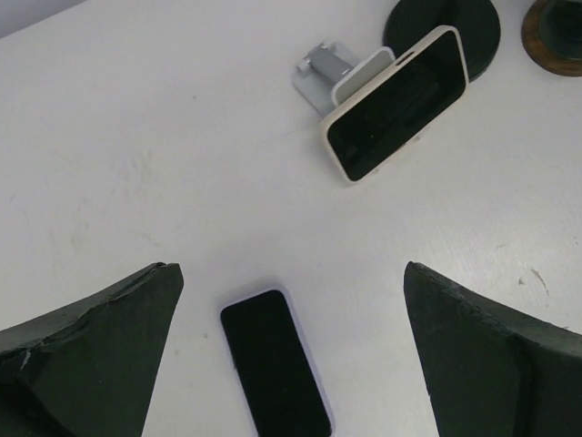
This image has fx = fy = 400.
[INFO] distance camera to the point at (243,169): 16.7 inches.
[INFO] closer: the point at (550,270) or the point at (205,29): The point at (550,270).
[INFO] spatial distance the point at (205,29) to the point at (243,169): 7.0 inches.
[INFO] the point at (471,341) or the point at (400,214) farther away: The point at (400,214).
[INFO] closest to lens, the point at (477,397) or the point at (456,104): The point at (477,397).
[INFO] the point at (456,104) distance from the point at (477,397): 14.2 inches.
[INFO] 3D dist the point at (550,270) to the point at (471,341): 12.8 inches.
